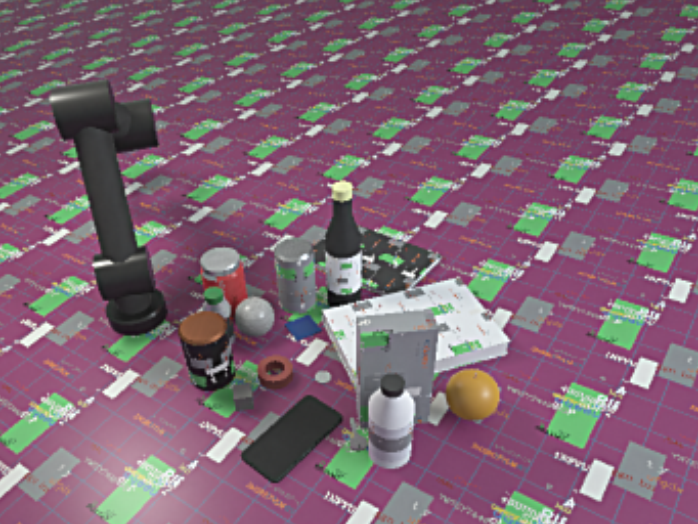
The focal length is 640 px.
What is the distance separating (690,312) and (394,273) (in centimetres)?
47.8

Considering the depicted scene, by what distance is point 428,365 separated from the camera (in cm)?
85.1

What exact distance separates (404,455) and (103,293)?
0.547m

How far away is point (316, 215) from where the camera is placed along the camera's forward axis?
1363mm

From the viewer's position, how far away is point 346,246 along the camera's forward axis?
40.77 inches

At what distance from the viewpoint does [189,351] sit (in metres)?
0.918

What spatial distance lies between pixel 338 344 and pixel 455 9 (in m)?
1.731

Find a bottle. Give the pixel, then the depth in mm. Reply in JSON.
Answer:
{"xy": [342, 250], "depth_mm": 1039}

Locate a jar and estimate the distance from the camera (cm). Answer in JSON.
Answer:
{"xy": [224, 275], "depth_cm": 104.3}

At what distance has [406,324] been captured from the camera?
81.9 cm

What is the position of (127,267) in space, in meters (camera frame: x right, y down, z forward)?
(-0.363, 0.009, 1.015)

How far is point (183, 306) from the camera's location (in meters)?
1.136

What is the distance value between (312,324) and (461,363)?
0.254 metres

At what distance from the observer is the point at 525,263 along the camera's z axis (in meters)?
1.221

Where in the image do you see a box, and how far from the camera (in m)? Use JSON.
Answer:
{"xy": [396, 353], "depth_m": 0.828}

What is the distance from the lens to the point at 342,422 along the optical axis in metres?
0.923

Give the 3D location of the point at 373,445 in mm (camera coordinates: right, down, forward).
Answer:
(31, 246, 847)
